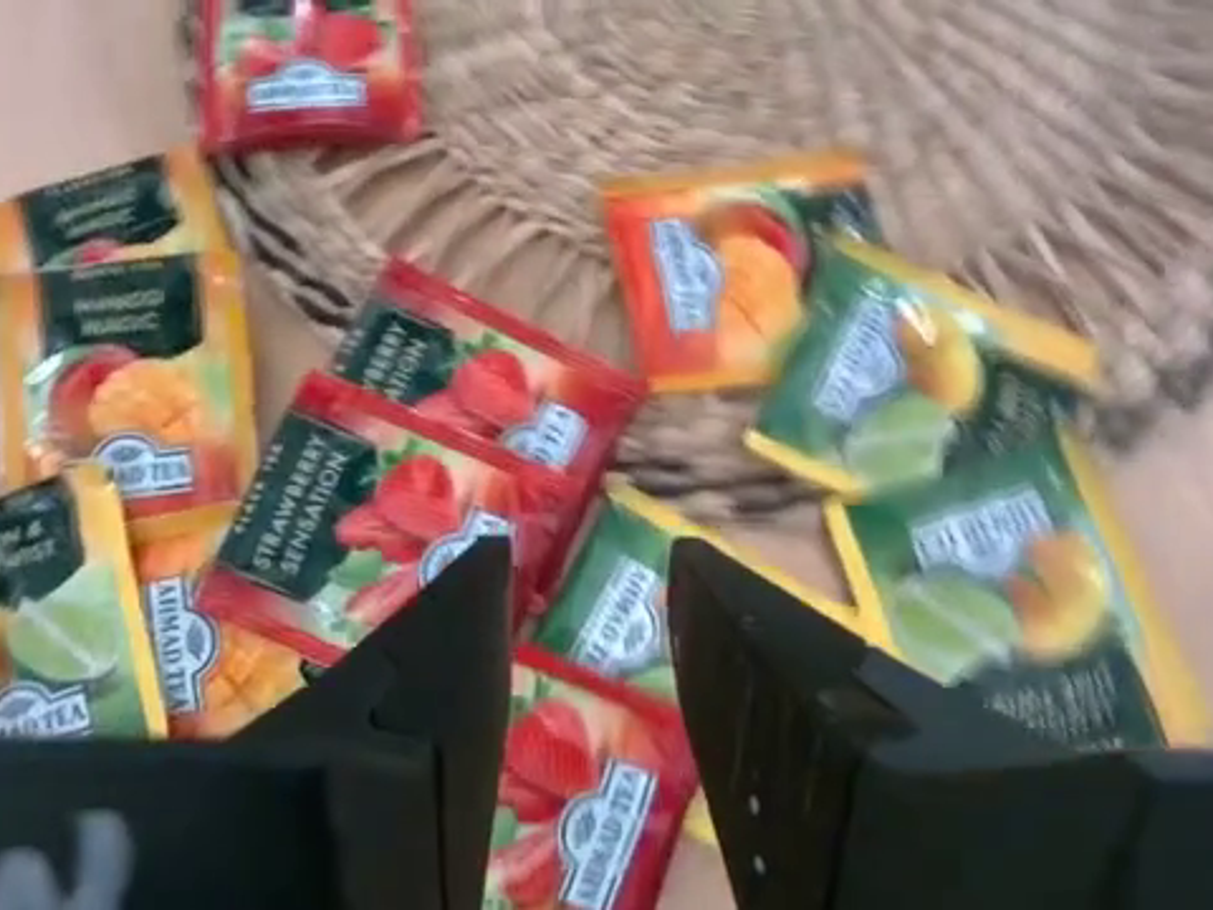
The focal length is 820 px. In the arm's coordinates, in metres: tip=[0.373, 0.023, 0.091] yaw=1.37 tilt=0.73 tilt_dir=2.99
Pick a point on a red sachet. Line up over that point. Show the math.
Red sachet: at (579, 784)
Where the gripper would land: (574, 672)
Gap right in the image ≈ 0.001 m
Gap up in the image ≈ -0.025 m
Image right, in the arm's axes = (cos(yaw), sin(yaw)) = (cos(1.37), sin(1.37)) = (0.199, 0.980)
Image up, in the arm's axes = (-sin(yaw), cos(yaw)) = (-0.980, 0.199)
Move = gap right × image right + gap up × image up = 0.001 × (0.199, 0.980) + (-0.025) × (-0.980, 0.199) = (0.025, -0.004) m
Target = tip + move = (0.373, 0.023) + (0.025, -0.004) = (0.398, 0.019) m
Distance to move = √(0.025² + (-0.004)²) = 0.025 m
Lined up before the move (within 0.02 m)? 0.025 ≥ 0.02, so no
